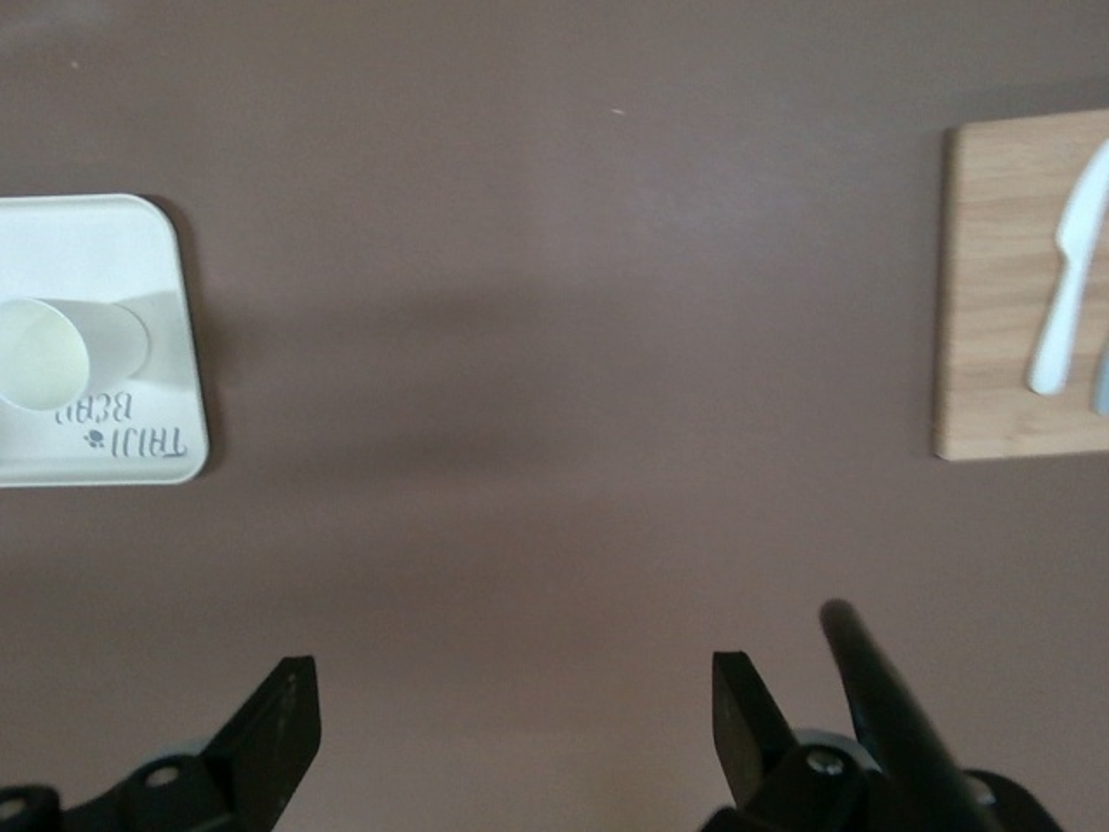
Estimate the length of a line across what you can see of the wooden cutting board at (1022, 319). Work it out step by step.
Actual span ≈ 23.7 cm
Edge pixels: (1022, 118), (1022, 455)
Span in pixels = 455 - 118 = 337 px
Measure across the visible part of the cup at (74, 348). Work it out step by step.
Actual span ≈ 7.3 cm
Edge pixels: (74, 300), (74, 401)
Span in pixels = 401 - 300 = 101 px
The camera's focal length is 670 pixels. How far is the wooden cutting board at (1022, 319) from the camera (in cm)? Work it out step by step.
Depth = focal length * actual span / span in pixels = 670 * 23.7 / 337 = 47.1 cm
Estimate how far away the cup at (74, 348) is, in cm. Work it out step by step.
Depth = focal length * actual span / span in pixels = 670 * 7.3 / 101 = 48.4 cm
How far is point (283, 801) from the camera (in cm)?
13.1
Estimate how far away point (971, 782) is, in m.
0.096
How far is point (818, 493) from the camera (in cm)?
52.4
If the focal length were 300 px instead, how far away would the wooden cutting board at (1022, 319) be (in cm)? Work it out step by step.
Depth = focal length * actual span / span in pixels = 300 * 23.7 / 337 = 21.1 cm
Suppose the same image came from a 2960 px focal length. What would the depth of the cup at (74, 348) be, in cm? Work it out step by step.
Depth = focal length * actual span / span in pixels = 2960 * 7.3 / 101 = 213.9 cm
